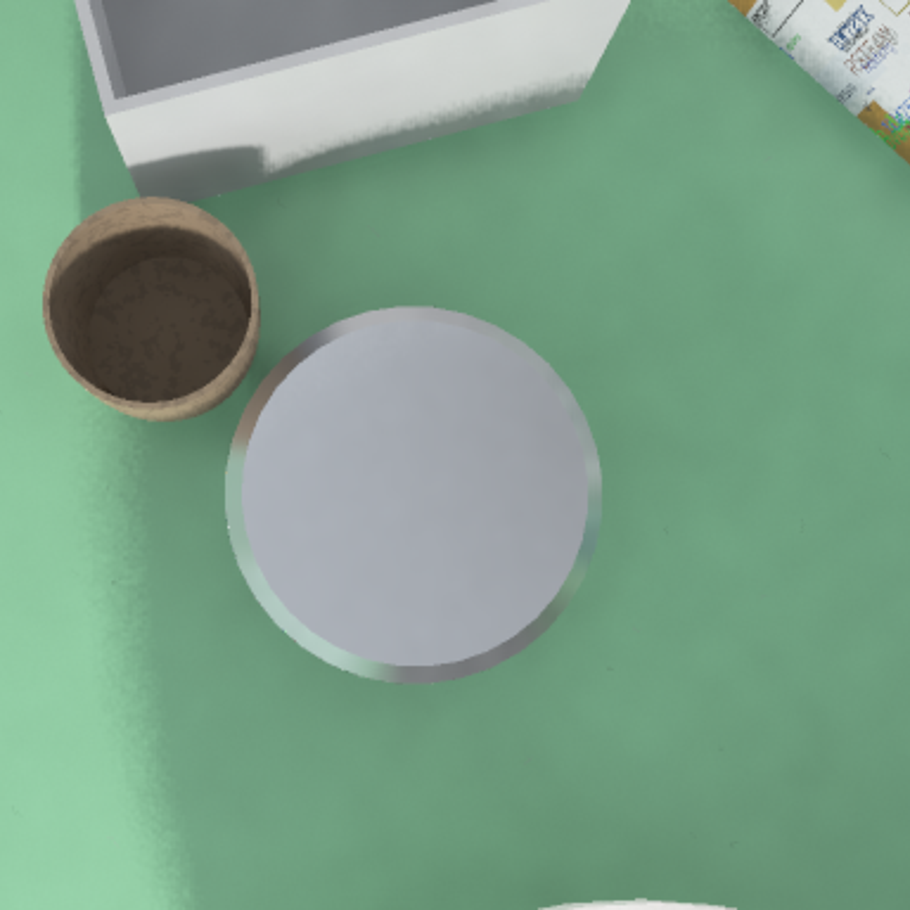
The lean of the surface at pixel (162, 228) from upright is 3 degrees.
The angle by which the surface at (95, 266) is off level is 85 degrees.
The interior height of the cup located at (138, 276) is 1.5 inches.
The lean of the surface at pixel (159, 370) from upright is 90 degrees.
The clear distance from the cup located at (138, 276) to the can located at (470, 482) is 0.2 inches.
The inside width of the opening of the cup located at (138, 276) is 1.7 inches.
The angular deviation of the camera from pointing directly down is 8 degrees.
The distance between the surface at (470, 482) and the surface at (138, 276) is 3.9 inches.
